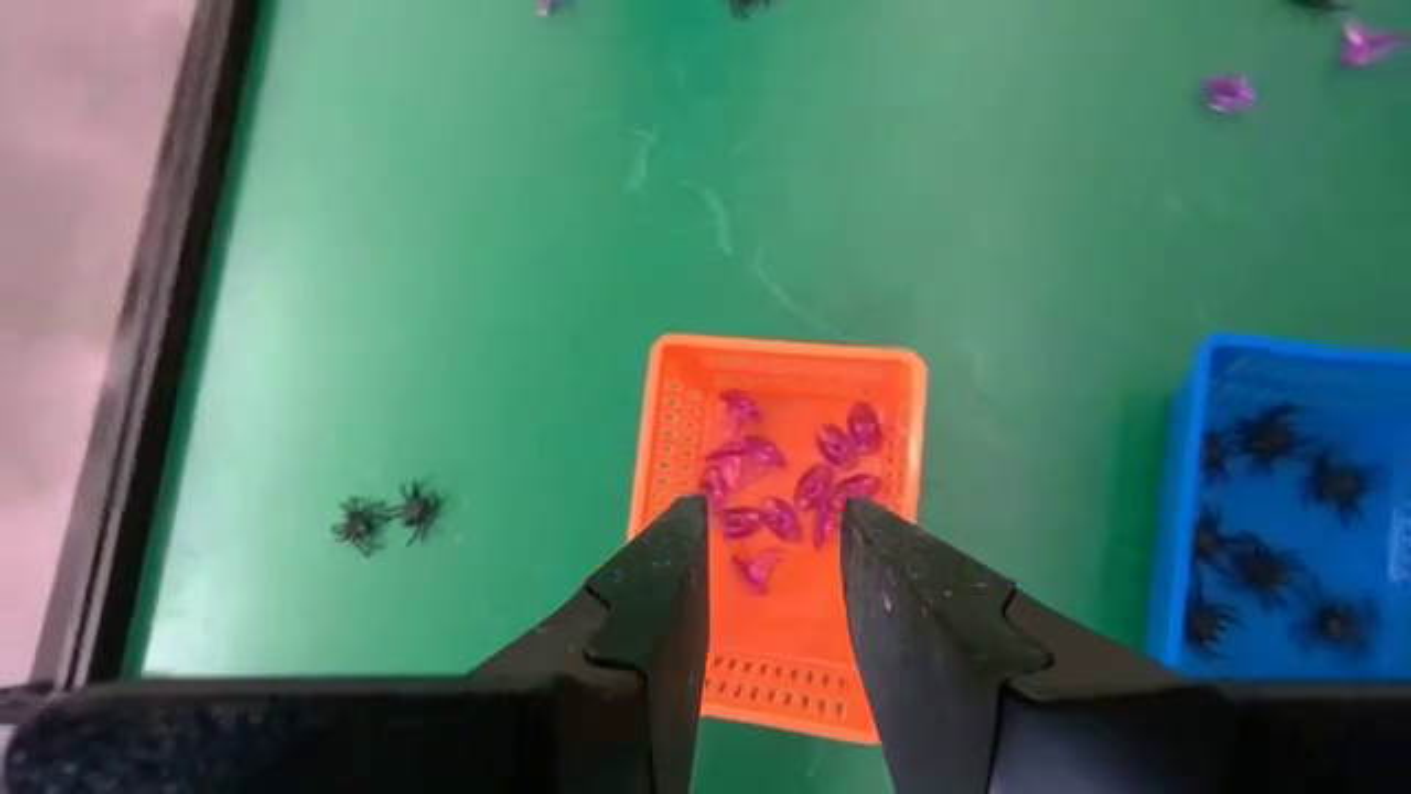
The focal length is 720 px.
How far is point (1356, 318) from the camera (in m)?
0.30
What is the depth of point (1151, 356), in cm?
31.9
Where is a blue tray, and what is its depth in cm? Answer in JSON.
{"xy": [1282, 574], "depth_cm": 29.3}
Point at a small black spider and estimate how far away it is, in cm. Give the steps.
Location: (1271, 442)
Opposite edges: (1239, 451), (1296, 428)
Apparent size = √((1296 - 1239)² + (451 - 428)²) = 61 px
Real size ≈ 2.5 cm
Depth = focal length × real size / apparent size = 720 × 2.5 / 61 = 29.5 cm
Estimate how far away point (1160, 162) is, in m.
0.33
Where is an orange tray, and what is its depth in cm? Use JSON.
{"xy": [781, 664], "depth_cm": 32.3}
